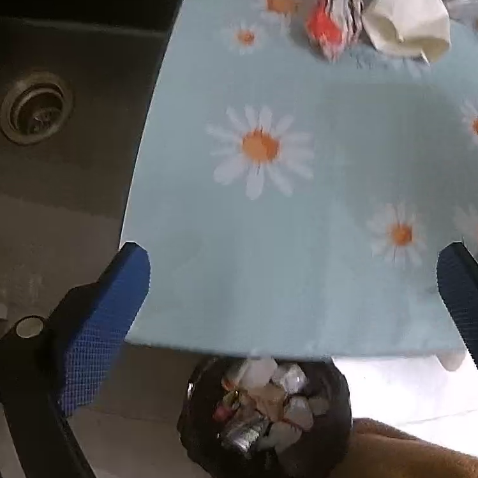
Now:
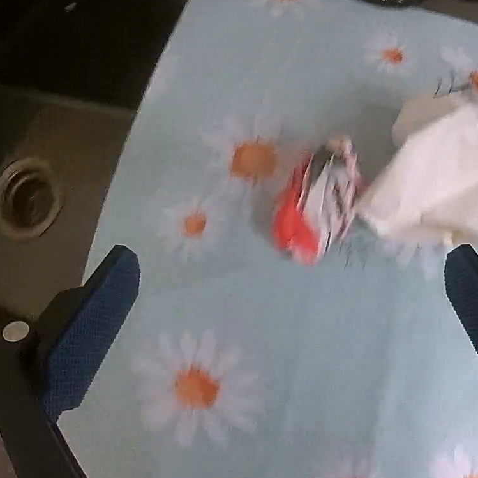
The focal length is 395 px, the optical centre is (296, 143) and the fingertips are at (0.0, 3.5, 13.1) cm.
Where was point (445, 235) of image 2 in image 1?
[419, 49]
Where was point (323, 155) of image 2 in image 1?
out of view
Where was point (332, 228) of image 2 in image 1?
[350, 27]
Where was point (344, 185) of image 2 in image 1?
out of view
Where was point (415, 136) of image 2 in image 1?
out of view
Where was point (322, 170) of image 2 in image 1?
out of view
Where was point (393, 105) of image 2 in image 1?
out of view
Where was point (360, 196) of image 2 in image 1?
[363, 12]
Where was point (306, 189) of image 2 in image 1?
[331, 1]
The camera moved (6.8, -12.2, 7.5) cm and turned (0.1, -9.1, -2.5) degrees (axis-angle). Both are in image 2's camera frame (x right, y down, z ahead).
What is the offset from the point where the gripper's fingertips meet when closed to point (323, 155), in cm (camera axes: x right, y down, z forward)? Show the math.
In image 1: out of view, so can't triangulate
Depth by eye ≈ 19.5 cm
Right of the camera = (x - centre x) · depth / focal length = (323 - 296) · 19.5 / 395 = 1.3 cm
Down from the camera = (y - centre y) · depth / focal length = (155 - 143) · 19.5 / 395 = 0.6 cm
From the fingertips = (right, down, depth) - fingertips = (1.3, 0.6, 19.5) - (0.0, 3.5, 13.1) = (1.3, -2.9, 6.4) cm
Would closing now pinch that exact spot? no
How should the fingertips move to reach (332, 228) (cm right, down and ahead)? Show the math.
In image 1: (350, 27)
Lens distortion: small
With the camera's turn undone = (350, 27) rotated by (-0.1, 9.1, 2.5) degrees = (421, 27)
Parallax in y = 27 - 228 = -201 px
Pixels from centre = 27 - 143 = -116 px
Depth = (focal length · move down - pixels from centre · move ahead) / parallax = (395 · (-12.2) - (-116) · 7.5) / (-201) = (-4819 - (-870)) / (-201) = -3949 / (-201) = 19.6 cm
Right of the camera = (x - centre x) · depth / focal length = (332 - 296) · 19.6 / 395 = 1.8 cm
Down from the camera = (y - centre y) · depth / focal length = (228 - 143) · 19.6 / 395 = 4.2 cm
From the fingertips = (right, down, depth) - fingertips = (1.8, 4.2, 19.6) - (0.0, 3.5, 13.1) = (1.8, 0.7, 6.5) cm
Would closing now pinch that exact spot? no
